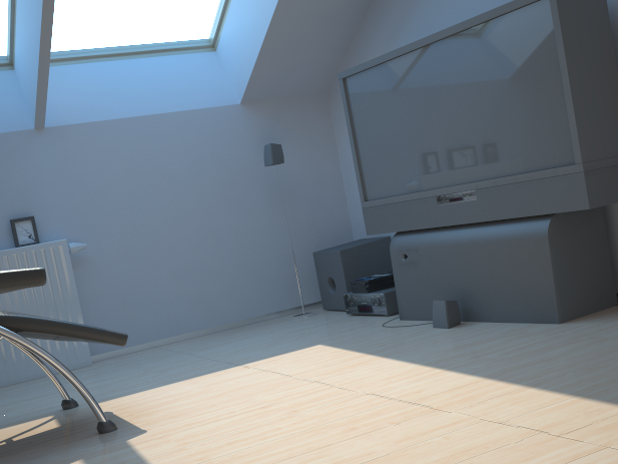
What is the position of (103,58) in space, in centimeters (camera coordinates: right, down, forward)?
(-138, -116, 607)

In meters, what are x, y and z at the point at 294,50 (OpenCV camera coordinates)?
(-0.09, -1.19, 5.89)

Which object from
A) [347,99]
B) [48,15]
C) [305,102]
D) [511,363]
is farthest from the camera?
[305,102]

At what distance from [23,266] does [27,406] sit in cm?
120

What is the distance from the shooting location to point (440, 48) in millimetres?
4410

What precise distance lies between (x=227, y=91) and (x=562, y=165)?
117 inches

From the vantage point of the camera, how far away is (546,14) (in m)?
3.80

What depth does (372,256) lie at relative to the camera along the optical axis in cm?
584

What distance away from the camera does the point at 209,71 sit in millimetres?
6279

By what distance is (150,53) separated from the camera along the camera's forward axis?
245 inches

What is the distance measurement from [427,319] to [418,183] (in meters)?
0.73

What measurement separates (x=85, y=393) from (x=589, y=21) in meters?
2.60

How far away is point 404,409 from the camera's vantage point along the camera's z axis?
116 inches

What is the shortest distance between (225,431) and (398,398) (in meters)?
0.62

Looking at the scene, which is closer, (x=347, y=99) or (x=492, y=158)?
(x=492, y=158)

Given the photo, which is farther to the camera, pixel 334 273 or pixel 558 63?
pixel 334 273

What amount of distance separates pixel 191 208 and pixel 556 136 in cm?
285

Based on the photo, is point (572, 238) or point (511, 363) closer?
point (511, 363)

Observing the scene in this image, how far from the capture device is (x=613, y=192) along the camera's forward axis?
12.6ft

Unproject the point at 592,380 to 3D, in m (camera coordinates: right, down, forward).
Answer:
(0.92, 0.48, 2.85)

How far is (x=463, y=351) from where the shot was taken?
3.74m

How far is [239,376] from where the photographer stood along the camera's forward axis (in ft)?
13.6

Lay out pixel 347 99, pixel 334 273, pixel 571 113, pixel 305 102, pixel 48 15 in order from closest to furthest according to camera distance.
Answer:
1. pixel 571 113
2. pixel 48 15
3. pixel 347 99
4. pixel 334 273
5. pixel 305 102
